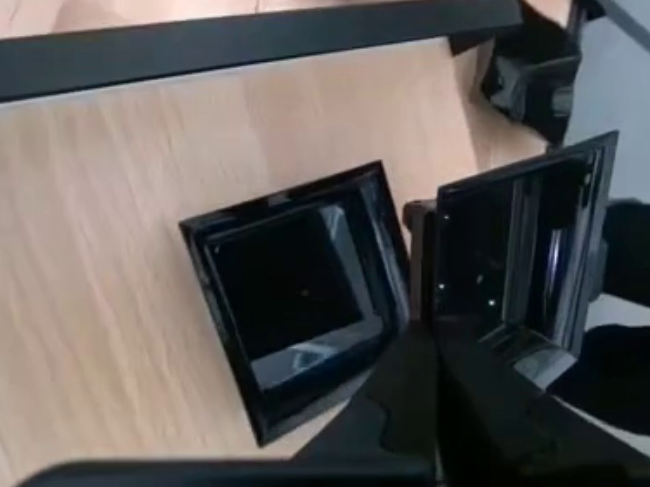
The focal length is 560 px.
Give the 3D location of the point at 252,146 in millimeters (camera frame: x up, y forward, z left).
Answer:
(28, 165, 20)

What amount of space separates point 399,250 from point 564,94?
0.313 meters

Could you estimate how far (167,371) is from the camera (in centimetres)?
15.1

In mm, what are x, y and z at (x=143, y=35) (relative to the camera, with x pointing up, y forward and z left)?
(43, 120, 37)

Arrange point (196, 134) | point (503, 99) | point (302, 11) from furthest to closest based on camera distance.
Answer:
point (503, 99) > point (196, 134) > point (302, 11)

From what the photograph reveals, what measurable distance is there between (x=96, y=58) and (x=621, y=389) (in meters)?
0.901

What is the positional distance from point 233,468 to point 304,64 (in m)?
0.154

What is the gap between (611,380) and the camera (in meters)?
0.839

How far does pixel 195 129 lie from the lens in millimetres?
158

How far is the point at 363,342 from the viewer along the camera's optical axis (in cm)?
16.9

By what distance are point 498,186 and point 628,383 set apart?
843 millimetres

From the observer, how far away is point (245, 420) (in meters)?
0.160

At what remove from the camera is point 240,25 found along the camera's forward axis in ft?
0.423

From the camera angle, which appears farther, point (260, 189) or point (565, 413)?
point (260, 189)

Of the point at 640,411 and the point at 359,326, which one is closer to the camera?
the point at 359,326

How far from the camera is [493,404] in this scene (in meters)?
0.068

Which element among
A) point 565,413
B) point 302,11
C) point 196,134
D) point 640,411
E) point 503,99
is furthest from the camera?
point 640,411

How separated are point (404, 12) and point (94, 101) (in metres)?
0.083

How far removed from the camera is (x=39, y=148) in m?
0.141

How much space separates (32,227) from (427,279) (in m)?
0.094

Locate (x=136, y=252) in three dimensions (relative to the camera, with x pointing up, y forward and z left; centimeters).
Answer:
(-0.2, 14.9, 4.8)

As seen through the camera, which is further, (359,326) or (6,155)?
(359,326)

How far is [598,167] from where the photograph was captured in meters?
0.122
